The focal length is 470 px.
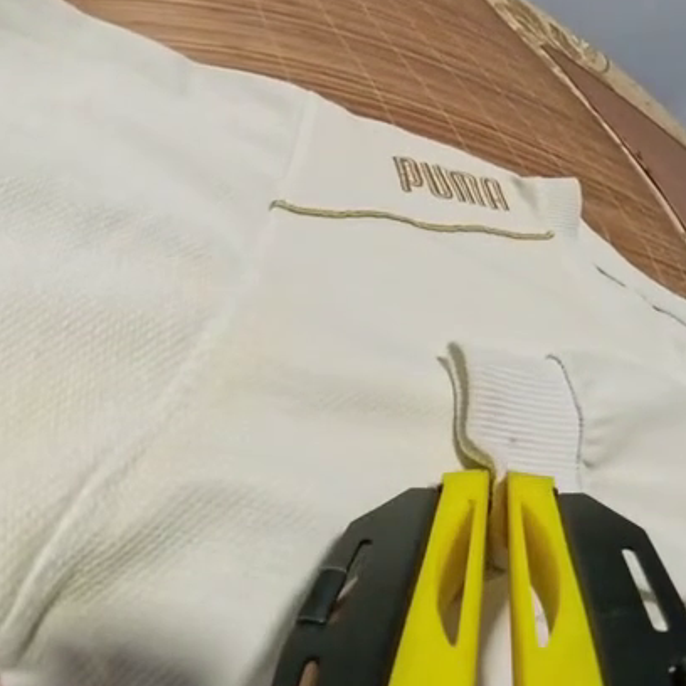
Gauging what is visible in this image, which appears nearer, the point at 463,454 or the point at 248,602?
the point at 248,602

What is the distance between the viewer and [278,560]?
0.130 m

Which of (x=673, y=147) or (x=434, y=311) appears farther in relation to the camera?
(x=673, y=147)

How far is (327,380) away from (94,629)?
0.108 m

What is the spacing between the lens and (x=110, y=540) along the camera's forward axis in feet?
0.383

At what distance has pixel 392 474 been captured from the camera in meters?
0.160

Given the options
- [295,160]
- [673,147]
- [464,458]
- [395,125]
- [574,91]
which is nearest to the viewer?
[464,458]

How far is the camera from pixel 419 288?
0.222 metres

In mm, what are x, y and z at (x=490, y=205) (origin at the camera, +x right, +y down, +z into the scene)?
(87, -89, 292)

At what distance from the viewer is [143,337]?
0.504 ft

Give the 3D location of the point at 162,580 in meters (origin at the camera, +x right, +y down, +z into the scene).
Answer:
(-0.053, 0.060, 0.118)

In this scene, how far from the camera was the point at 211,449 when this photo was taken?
14.3 cm

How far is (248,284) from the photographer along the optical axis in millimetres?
182

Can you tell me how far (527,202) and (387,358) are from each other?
0.623 feet

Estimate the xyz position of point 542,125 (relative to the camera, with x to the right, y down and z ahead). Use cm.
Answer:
(19.1, -24.3, 46.5)

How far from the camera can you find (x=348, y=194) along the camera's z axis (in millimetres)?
238

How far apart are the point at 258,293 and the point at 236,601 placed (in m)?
0.106

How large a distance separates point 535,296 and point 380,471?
0.156 meters

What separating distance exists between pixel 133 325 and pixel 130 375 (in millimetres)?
17

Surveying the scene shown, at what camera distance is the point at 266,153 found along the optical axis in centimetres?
22.7

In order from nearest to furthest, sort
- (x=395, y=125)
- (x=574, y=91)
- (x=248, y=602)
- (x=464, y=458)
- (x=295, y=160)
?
(x=248, y=602) < (x=464, y=458) < (x=295, y=160) < (x=395, y=125) < (x=574, y=91)

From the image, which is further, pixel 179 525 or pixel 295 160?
pixel 295 160

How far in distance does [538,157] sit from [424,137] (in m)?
0.141
